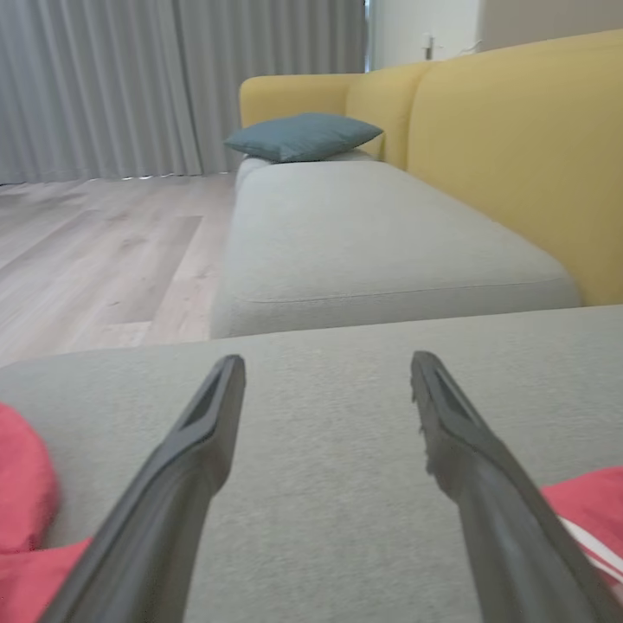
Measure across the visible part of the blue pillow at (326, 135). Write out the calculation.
Actual size ≈ 64.5 cm
Edges: (226, 144), (382, 130)
Size in pixels = sqrt((382 - 226)^2 + (144 - 130)^2) = 157 px
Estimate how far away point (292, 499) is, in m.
0.24
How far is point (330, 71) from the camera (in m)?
3.29
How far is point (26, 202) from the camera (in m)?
2.73
